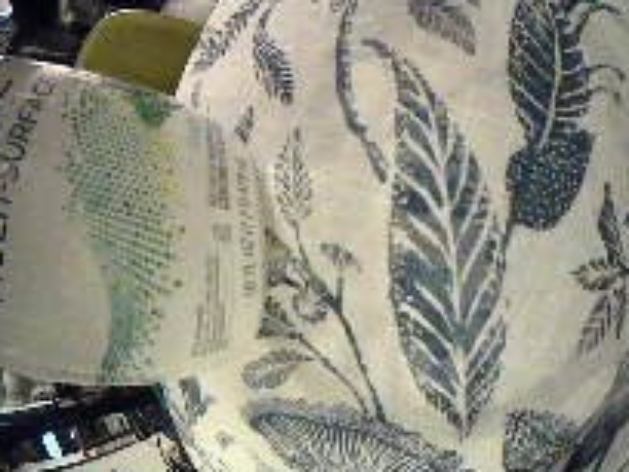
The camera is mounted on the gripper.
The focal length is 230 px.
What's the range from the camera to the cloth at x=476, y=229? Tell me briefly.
Somewhere near 2.2 inches.
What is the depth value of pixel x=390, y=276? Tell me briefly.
Looks like 2.7 inches.
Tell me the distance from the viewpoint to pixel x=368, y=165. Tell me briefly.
Maybe 2.7 inches.
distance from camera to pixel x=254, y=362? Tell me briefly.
The depth is 3.7 inches.
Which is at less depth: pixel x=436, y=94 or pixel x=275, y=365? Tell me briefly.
Pixel x=436, y=94.
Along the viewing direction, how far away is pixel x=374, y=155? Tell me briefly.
Roughly 2.7 inches.
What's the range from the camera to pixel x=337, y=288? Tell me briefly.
It's about 3.0 inches away.
